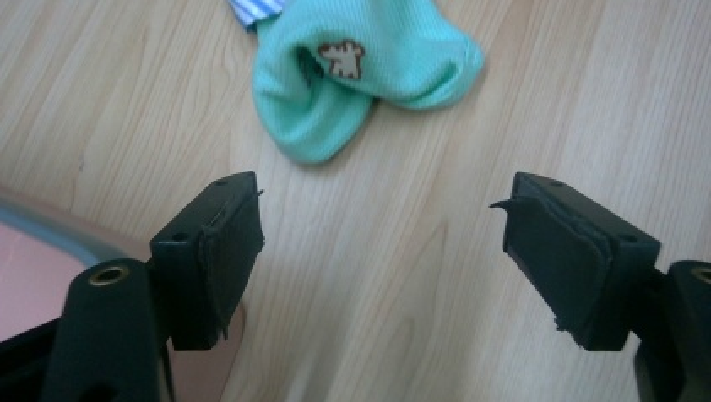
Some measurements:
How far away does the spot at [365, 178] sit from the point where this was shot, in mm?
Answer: About 193 millimetres.
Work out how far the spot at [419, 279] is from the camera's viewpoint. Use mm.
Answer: That's 177 millimetres.
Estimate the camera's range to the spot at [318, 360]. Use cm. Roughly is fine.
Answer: The camera is 18 centimetres from the spot at [318, 360].
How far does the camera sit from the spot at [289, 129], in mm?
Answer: 186 millimetres from the camera.
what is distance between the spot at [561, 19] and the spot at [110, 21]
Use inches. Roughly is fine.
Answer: About 12 inches.
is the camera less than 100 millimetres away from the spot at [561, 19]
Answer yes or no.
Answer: no
